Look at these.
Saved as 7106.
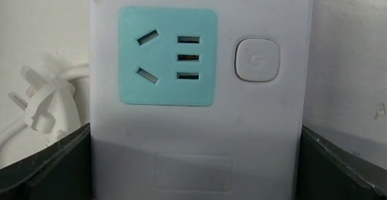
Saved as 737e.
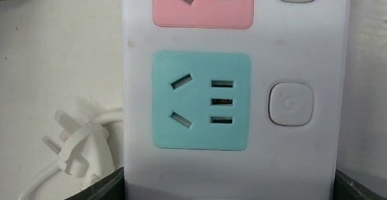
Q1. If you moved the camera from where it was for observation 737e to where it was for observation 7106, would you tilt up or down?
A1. down

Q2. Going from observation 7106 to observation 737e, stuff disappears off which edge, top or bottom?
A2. bottom

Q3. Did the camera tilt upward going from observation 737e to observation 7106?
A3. no

